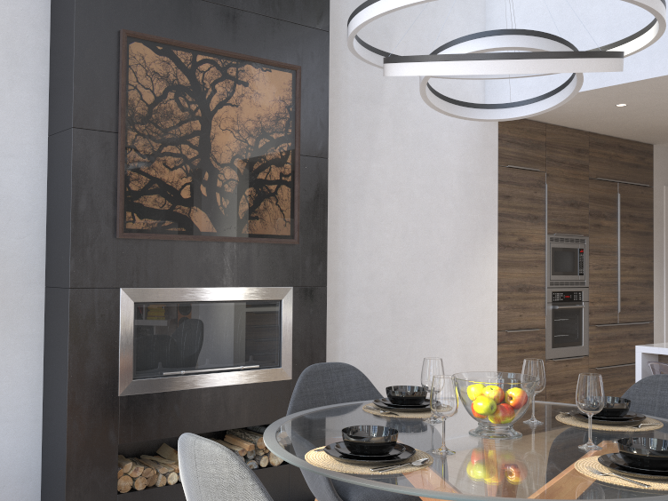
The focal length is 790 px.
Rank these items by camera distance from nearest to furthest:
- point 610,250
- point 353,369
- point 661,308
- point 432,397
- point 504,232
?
point 432,397
point 353,369
point 504,232
point 610,250
point 661,308

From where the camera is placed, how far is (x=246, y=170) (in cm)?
415

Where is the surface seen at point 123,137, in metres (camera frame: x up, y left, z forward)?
(0.54, 0.99, 3.71)

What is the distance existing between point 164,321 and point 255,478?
2185mm

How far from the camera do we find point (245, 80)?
4.15 m

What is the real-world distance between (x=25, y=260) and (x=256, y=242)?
1150 mm

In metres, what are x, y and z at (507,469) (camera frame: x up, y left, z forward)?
(-0.58, -0.46, 2.11)

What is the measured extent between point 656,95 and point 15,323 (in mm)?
4273

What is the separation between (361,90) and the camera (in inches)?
202

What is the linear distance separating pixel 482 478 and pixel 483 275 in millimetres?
3929

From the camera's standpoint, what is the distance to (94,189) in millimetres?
3638

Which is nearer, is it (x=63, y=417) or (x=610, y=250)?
(x=63, y=417)

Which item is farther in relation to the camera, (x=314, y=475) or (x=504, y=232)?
(x=504, y=232)

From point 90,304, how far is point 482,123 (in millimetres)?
3387

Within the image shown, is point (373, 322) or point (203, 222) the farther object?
point (373, 322)

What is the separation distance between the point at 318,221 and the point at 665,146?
450cm

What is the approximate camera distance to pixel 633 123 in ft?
20.8

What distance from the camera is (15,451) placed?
12.2ft

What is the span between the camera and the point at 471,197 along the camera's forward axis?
5780 millimetres

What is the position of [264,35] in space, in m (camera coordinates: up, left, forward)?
(1.17, 0.38, 4.25)

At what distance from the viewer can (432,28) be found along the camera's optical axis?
5.54 m

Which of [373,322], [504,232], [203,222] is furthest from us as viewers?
[504,232]

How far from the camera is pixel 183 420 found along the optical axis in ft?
12.8
